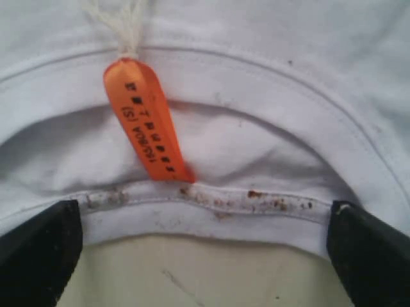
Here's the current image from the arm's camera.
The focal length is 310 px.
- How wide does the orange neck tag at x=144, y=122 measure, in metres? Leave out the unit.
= 0.016
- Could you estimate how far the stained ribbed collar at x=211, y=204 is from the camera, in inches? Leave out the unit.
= 5.1
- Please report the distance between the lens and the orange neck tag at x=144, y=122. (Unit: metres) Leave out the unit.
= 0.107
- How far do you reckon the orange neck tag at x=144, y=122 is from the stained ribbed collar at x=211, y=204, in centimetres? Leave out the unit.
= 4.6
